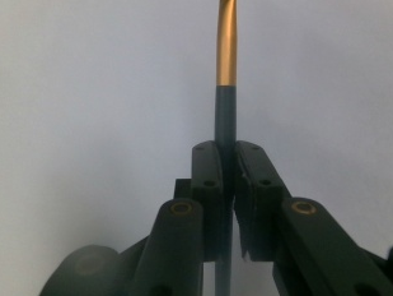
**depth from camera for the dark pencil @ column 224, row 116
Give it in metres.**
It's about 0.086 m away.

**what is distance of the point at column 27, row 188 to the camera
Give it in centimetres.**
About 16.0 cm.

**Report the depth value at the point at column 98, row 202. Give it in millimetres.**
Depth: 151 mm.

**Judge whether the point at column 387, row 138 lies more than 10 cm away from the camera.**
yes

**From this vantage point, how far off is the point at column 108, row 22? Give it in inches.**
About 6.9 in.

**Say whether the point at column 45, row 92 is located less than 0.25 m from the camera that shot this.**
yes

